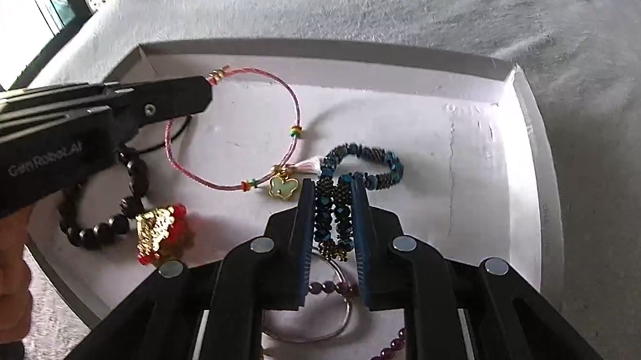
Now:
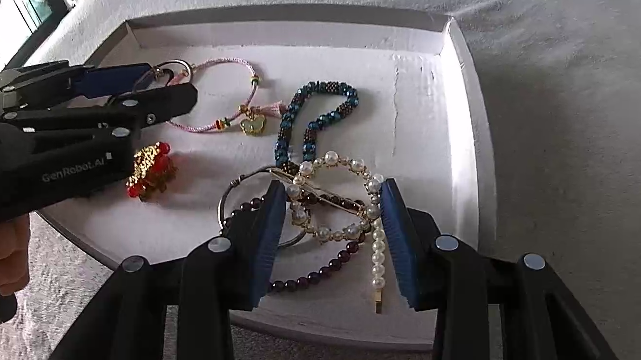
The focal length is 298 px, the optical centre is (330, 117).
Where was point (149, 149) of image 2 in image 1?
[161, 213]
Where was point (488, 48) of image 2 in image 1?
[544, 95]
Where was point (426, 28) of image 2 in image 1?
[486, 76]
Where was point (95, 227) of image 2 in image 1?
[106, 290]
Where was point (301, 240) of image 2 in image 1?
[340, 333]
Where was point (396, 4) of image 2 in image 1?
[445, 36]
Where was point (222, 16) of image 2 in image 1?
[248, 49]
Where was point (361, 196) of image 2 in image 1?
hidden
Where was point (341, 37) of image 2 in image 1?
[388, 81]
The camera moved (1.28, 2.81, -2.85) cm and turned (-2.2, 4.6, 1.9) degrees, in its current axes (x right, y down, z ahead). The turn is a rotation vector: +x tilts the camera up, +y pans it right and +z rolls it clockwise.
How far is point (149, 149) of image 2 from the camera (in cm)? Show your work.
In image 1: (161, 213)
Lens distortion: too large to triangulate
Estimated depth ≈ 15.3 cm
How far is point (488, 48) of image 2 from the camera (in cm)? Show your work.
In image 1: (544, 95)
Lens distortion: too large to triangulate
Estimated depth ≈ 21.8 cm
